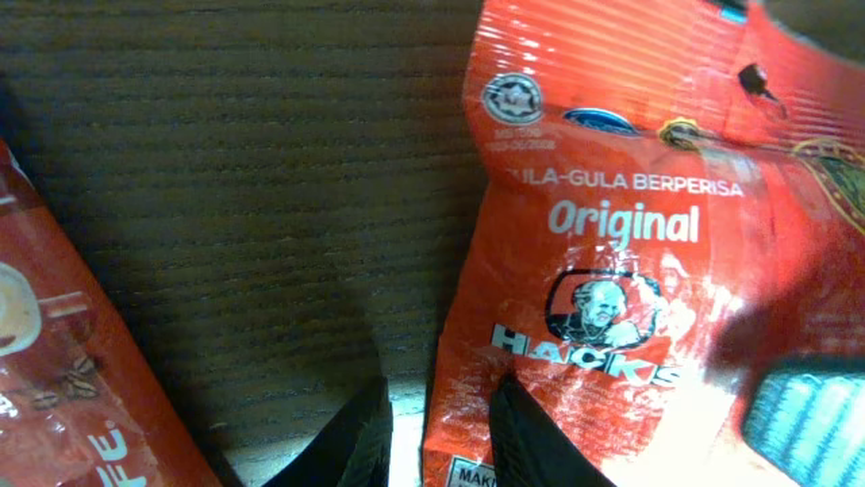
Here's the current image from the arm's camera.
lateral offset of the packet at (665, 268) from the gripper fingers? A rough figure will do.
45 millimeters right
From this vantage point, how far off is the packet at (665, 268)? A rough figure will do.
85 millimeters
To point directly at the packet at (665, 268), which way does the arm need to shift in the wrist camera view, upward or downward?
up
